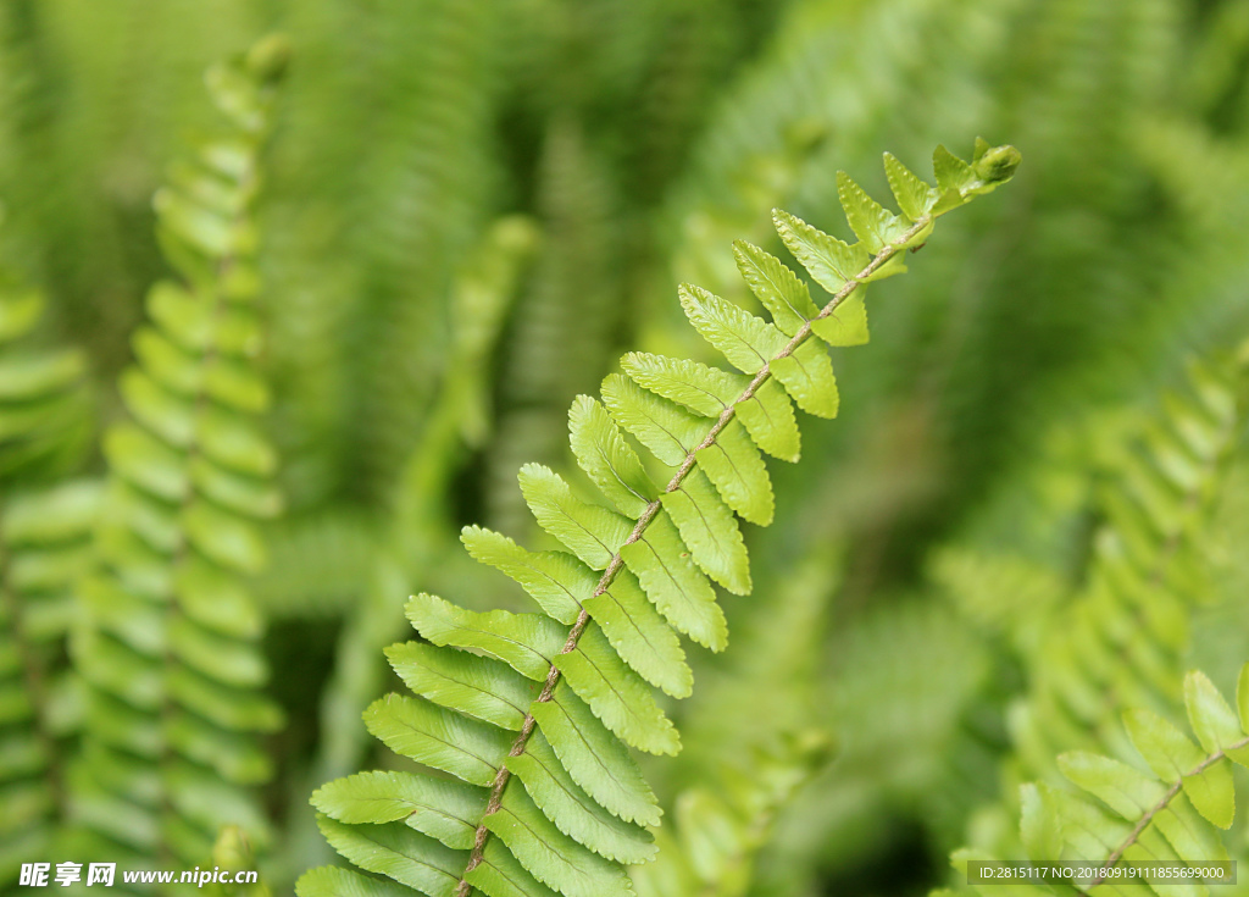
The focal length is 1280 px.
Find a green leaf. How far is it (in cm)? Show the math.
Location: (406, 803)
Endpoints: (312, 792), (482, 813)
Apparent size = √((482 - 312)² + (813 - 792)²) = 171 px
Physical size ≈ 3.1 cm
Depth = focal length × physical size / apparent size = 1280 × 3.1 / 171 = 23.2 cm
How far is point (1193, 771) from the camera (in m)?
0.235
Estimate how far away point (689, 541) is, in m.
0.219
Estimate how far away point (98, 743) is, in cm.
31.2
